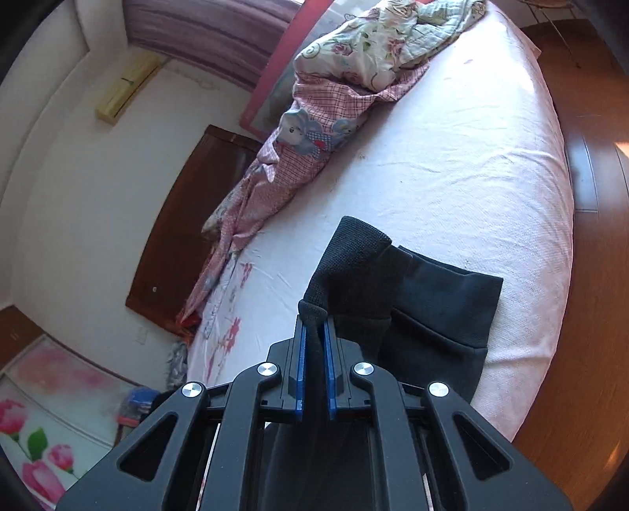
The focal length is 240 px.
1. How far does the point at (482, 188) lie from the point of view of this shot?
171 millimeters from the camera.
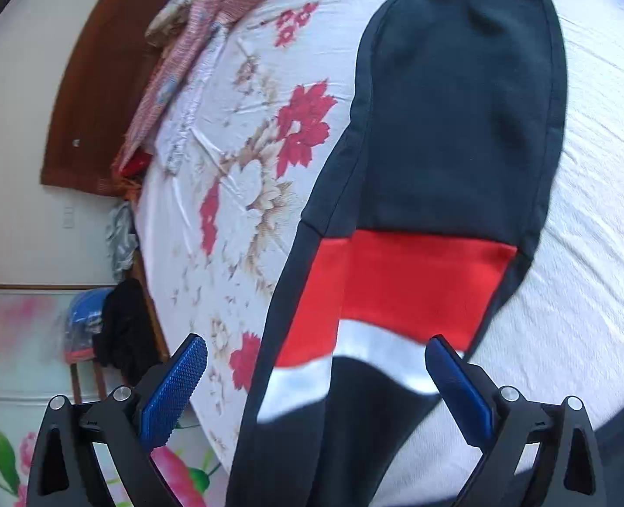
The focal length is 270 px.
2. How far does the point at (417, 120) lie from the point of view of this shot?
170 millimeters from the camera.
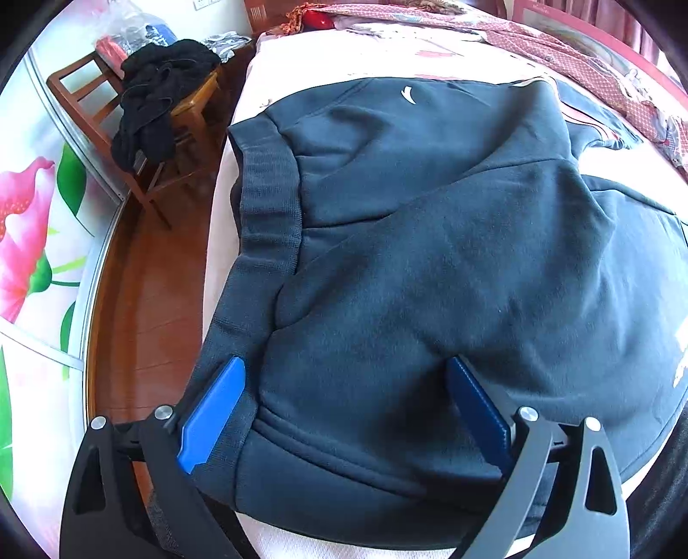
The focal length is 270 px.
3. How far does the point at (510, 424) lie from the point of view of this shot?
61 millimeters from the camera.
